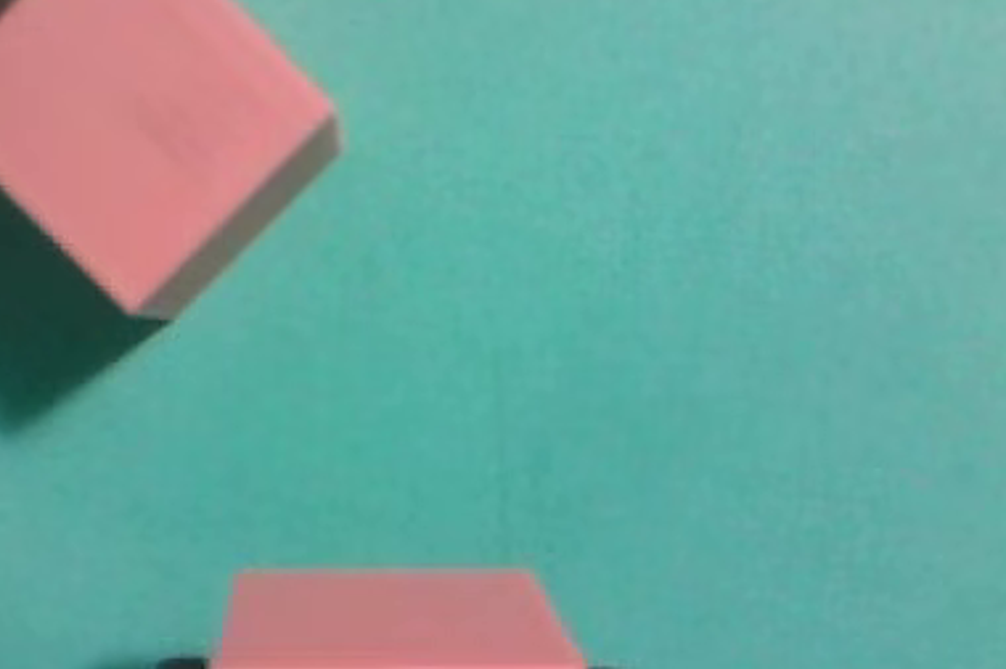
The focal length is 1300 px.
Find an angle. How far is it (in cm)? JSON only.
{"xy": [133, 107], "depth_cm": 13.4}
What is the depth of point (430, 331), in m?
0.163
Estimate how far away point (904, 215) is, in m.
0.164
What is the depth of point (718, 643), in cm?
16.4
